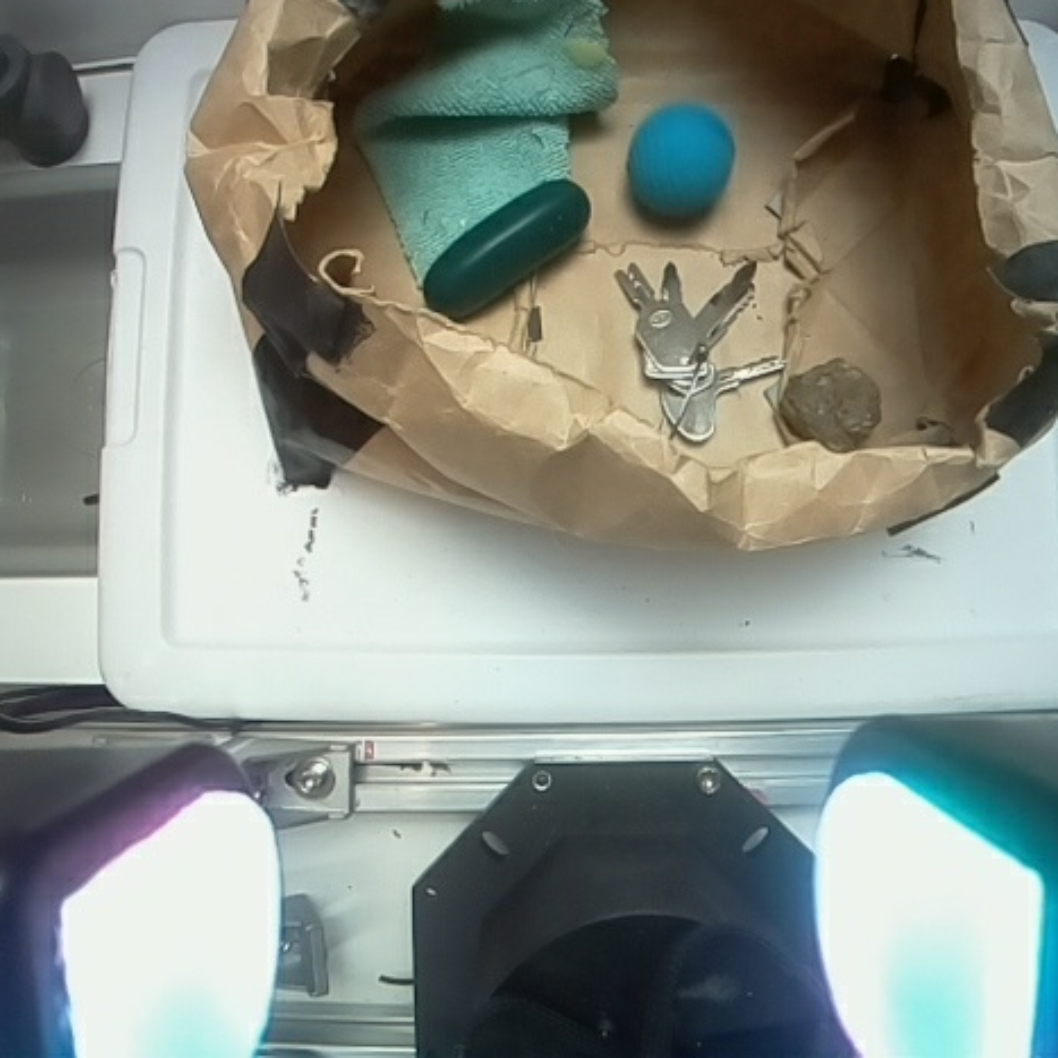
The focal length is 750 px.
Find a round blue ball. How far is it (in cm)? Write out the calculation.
Position in the image: (683, 161)
Opposite edges: (681, 103), (681, 220)
Span in pixels = 220 - 103 = 117 px
Actual span: about 4.1 cm
Distance = focal length * actual span / span in pixels = 750 * 4.1 / 117 = 26.3 cm
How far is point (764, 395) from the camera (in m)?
0.268
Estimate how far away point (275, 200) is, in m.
0.184
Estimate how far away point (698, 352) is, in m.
0.271
